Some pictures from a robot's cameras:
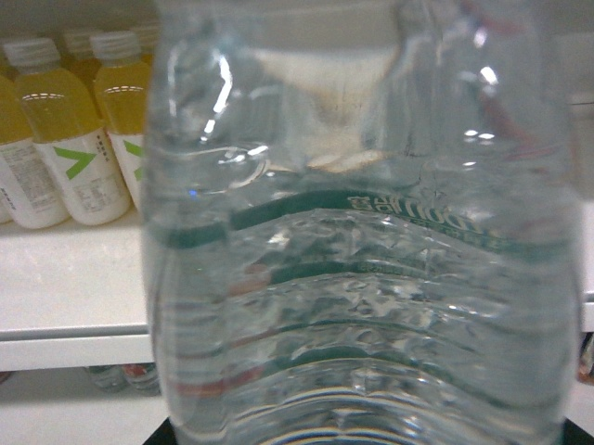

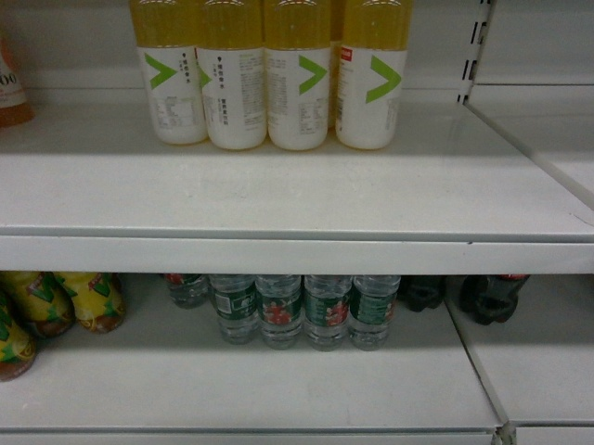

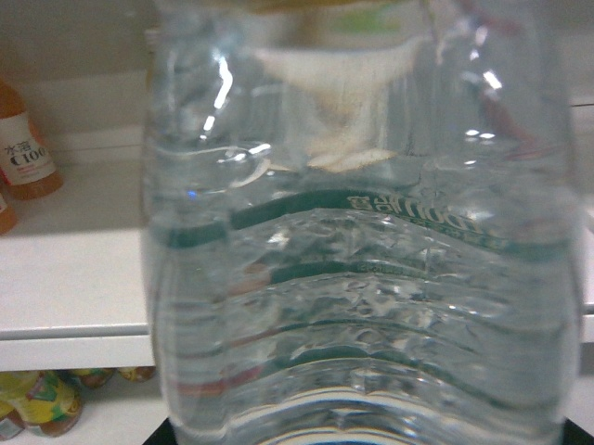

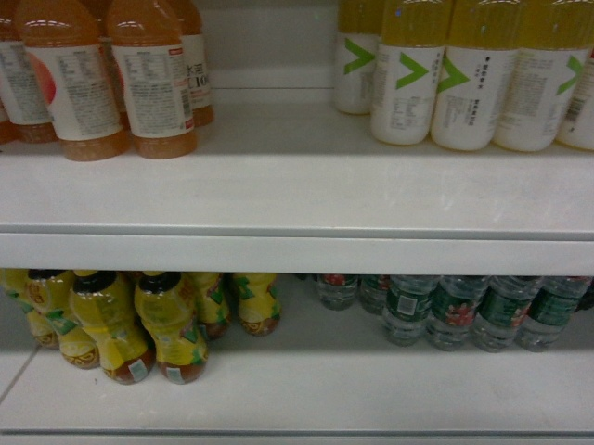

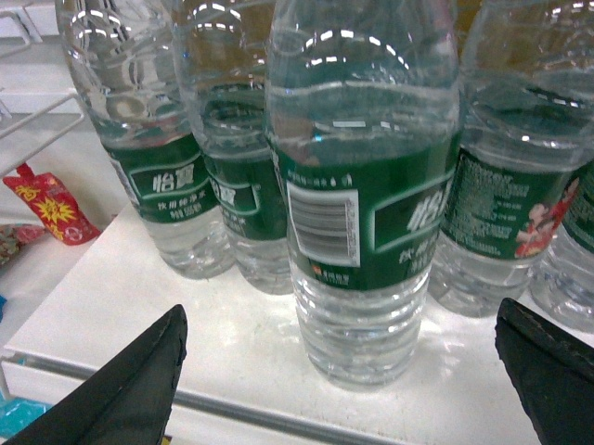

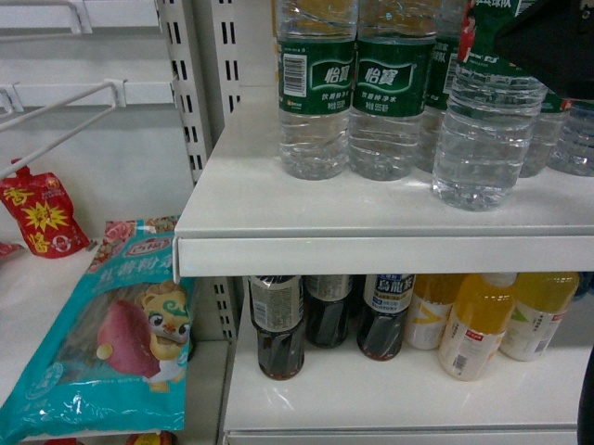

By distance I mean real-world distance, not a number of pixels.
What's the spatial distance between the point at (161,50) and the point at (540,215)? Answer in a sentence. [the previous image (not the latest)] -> The vector from the point at (161,50) to the point at (540,215) has a length of 0.191 m.
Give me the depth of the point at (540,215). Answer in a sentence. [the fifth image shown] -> Judging by eye, the point at (540,215) is 0.162 m from the camera.
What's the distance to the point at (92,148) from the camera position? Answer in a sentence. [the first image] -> The distance from the camera to the point at (92,148) comes out to 0.392 m.
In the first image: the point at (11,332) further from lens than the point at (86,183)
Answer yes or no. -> no
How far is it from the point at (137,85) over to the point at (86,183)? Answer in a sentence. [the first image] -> Going straight from the point at (137,85) to the point at (86,183) covers 0.126 m.
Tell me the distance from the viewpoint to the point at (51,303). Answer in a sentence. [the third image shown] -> Along the camera's viewing axis, the point at (51,303) is 0.327 m out.
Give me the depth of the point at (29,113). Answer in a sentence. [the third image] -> The z-distance from the camera to the point at (29,113) is 0.539 m.
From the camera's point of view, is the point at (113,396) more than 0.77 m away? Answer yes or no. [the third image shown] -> no
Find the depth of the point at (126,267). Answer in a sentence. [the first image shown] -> The distance from the camera to the point at (126,267) comes out to 0.356 m.
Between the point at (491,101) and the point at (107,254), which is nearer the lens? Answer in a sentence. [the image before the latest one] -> Of the point at (107,254) and the point at (491,101), the one in front from the camera's view is the point at (491,101).
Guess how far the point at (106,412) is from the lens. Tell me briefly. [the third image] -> The scene depth at the point at (106,412) is 0.558 m.
